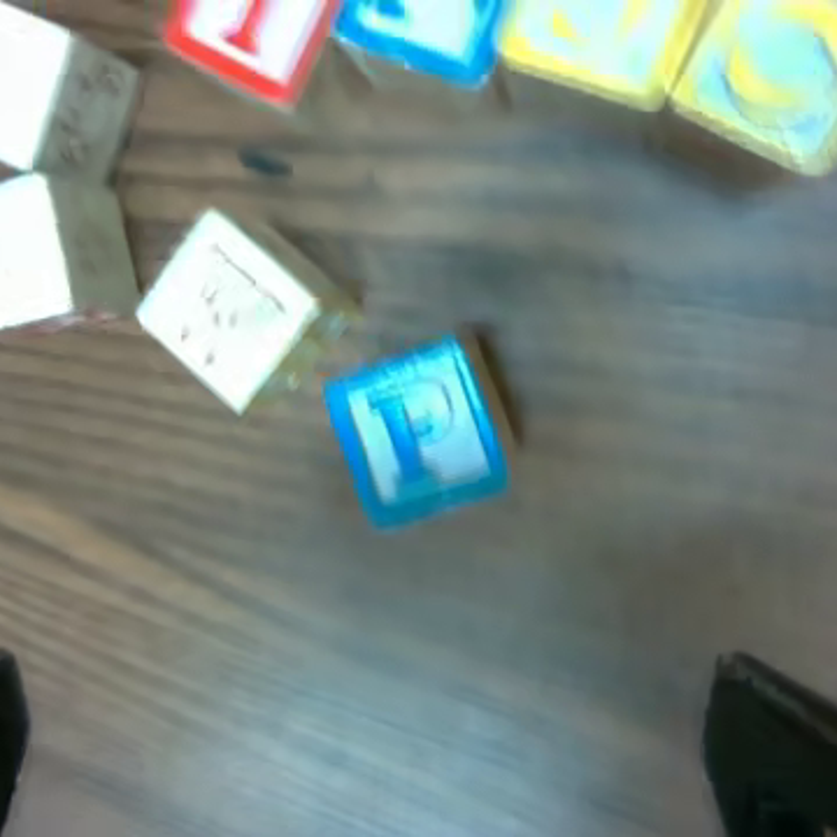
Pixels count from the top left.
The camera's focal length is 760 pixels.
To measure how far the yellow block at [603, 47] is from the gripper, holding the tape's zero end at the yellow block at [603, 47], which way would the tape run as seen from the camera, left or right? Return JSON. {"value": "left"}
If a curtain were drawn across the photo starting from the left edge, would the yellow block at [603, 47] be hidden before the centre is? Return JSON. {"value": "no"}
